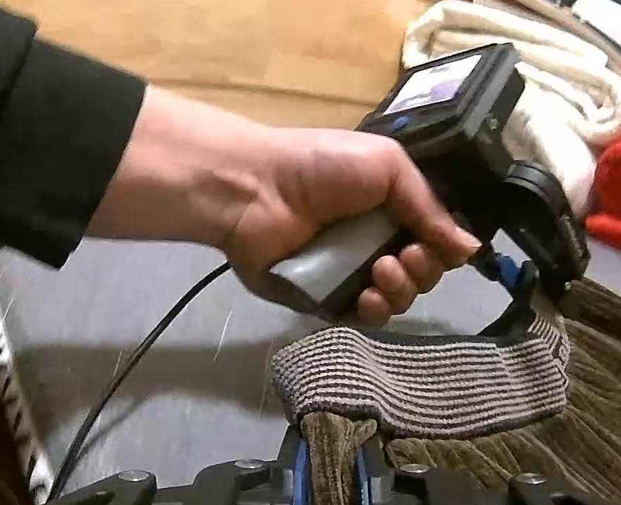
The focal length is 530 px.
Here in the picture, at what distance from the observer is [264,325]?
14.49 inches

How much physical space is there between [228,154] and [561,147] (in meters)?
0.875

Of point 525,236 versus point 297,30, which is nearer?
point 525,236

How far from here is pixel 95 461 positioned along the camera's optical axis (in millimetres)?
213

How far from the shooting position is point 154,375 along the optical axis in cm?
28.7

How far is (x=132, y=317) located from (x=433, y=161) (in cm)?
21.7

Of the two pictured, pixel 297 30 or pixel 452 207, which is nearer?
pixel 452 207

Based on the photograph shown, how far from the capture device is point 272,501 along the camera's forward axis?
3.35 inches

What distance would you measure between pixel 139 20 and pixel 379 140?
2.682ft

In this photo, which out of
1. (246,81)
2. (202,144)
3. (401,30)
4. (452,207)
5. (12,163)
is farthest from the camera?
(401,30)

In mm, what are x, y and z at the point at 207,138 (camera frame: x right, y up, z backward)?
(-46, 51, -230)

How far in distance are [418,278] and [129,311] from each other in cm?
19.8

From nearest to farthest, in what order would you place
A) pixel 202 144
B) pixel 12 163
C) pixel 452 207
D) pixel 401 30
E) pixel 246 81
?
1. pixel 12 163
2. pixel 202 144
3. pixel 452 207
4. pixel 246 81
5. pixel 401 30

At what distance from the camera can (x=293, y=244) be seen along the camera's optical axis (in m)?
0.255

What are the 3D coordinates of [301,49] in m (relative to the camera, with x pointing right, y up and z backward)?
(-0.024, 0.455, -1.119)

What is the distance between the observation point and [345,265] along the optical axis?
253 millimetres

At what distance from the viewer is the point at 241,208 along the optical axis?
24.4 centimetres

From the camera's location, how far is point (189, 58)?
3.199 feet

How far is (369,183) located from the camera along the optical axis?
9.80 inches

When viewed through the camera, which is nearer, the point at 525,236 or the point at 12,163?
the point at 12,163

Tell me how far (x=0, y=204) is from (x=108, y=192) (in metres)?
0.049

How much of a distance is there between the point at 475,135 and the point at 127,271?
0.282m

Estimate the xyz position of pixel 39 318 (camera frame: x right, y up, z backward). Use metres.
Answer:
(-0.180, -0.039, -0.314)
